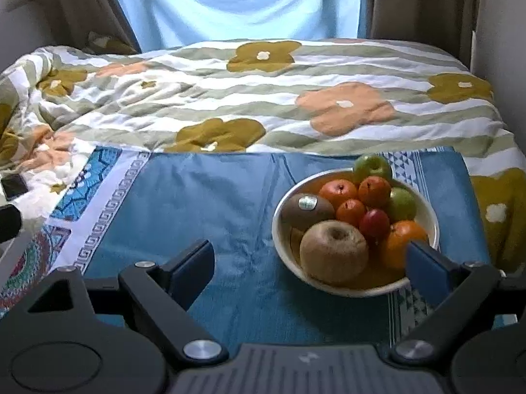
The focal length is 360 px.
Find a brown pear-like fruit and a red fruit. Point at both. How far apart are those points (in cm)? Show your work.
Brown pear-like fruit: at (334, 245), depth ≈ 35.6 cm
Red fruit: at (375, 222), depth ≈ 38.7 cm
Difference across the image ≈ 5.0 cm
Depth difference = 38.7 - 35.6 = 3.1 cm
Total distance = √(difference across the image² + depth difference²) = √(5.0² + 3.1²) = 5.9 cm
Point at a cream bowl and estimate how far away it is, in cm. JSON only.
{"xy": [429, 212], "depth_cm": 42.9}
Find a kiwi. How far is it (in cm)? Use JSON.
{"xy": [306, 208], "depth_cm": 41.3}
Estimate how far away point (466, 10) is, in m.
1.370
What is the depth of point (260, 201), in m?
0.506
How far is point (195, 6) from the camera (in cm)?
162.9
